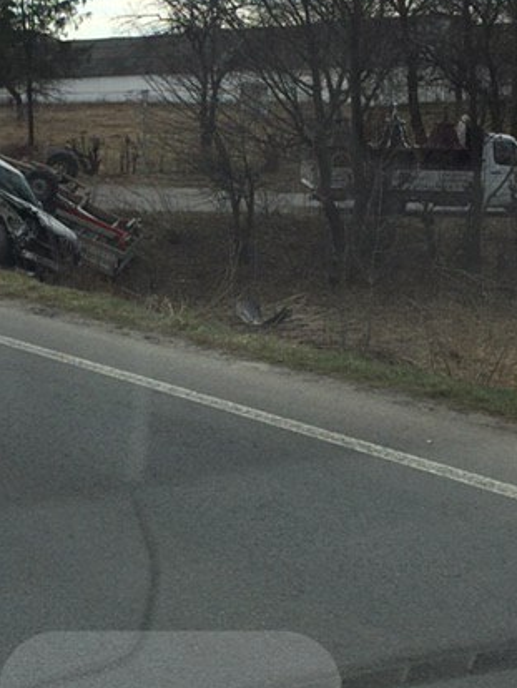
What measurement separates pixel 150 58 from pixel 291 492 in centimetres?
1551

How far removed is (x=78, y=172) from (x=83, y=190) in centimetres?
893

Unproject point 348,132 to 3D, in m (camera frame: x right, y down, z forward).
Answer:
(1.32, -3.13, 20.65)

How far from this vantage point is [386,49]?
67.1 ft

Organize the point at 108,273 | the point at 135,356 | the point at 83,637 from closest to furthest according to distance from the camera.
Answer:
the point at 83,637, the point at 135,356, the point at 108,273

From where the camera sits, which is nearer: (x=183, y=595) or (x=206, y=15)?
(x=183, y=595)

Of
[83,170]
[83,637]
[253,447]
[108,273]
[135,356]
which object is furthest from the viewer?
[83,170]

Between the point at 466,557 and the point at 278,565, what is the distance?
88cm

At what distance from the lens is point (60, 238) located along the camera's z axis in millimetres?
18650

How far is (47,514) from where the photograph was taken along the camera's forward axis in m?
6.85

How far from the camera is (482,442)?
29.7ft

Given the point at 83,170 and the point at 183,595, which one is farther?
the point at 83,170

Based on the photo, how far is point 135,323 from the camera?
13490mm

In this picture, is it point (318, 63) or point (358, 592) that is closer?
point (358, 592)

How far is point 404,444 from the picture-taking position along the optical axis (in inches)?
348

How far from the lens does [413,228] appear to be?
2154cm

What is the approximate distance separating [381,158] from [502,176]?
2.47m

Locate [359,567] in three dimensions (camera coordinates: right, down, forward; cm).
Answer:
(43, 96, 615)

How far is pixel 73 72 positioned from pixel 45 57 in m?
2.45

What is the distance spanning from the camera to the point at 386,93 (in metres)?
20.8

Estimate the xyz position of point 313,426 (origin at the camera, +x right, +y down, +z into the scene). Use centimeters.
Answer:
(35, 53, 922)

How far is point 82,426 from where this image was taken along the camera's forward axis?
880cm

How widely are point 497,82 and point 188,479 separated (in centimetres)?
1618
